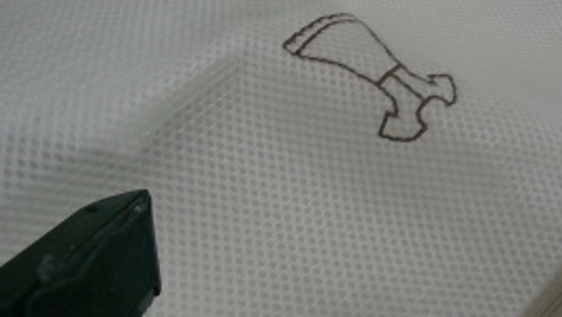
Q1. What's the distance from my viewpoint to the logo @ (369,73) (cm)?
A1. ~19.5 cm

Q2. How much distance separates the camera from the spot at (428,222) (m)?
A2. ~0.171 m

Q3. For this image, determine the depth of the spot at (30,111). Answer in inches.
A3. ~7.1 in

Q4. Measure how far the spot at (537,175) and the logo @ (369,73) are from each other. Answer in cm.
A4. ~8.2 cm

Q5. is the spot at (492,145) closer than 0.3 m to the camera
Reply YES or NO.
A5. YES

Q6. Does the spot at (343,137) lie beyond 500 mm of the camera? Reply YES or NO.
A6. NO

